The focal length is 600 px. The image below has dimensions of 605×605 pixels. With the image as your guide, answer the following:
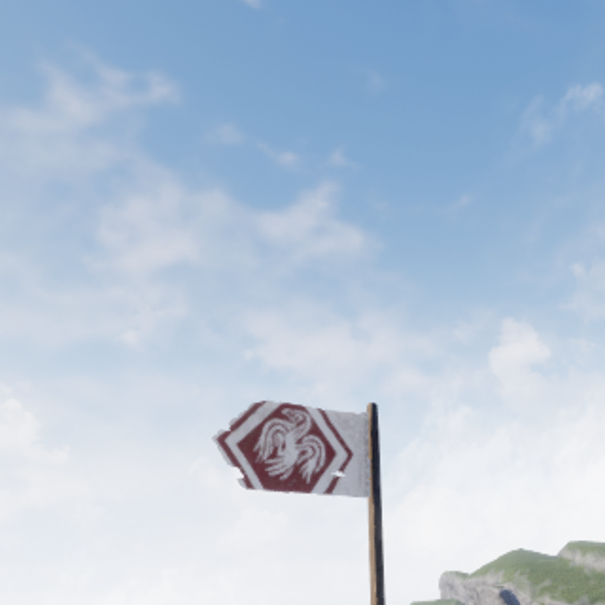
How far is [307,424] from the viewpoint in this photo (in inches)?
441

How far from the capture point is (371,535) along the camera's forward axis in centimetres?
1088

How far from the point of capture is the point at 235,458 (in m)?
10.5

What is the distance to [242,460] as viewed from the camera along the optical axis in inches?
413

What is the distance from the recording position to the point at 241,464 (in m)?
10.5

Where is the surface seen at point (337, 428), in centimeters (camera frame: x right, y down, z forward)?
(79, 241, 1141)

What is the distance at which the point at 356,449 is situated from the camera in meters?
11.4

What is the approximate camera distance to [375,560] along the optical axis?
419 inches

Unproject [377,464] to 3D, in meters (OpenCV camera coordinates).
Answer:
(1.50, 3.05, 11.35)

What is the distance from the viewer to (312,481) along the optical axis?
35.5 feet

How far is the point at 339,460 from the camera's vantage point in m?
11.2
